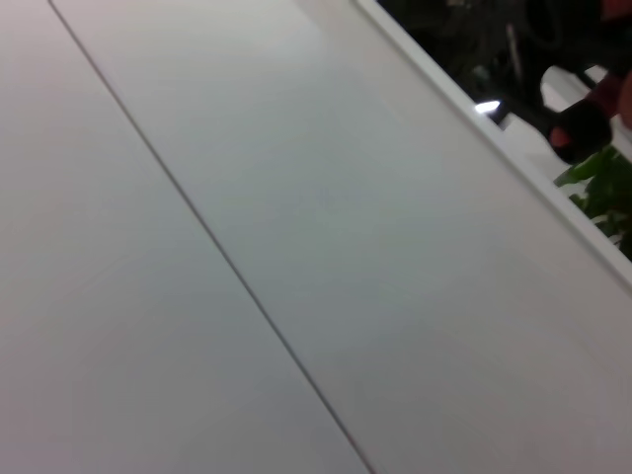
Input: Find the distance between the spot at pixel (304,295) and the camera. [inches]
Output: about 23.6 inches
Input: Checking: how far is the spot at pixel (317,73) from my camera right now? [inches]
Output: about 35.4 inches
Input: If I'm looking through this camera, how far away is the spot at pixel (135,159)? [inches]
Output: about 24.1 inches
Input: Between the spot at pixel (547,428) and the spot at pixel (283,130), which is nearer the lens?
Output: the spot at pixel (547,428)
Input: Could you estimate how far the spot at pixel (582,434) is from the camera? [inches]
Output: about 25.9 inches
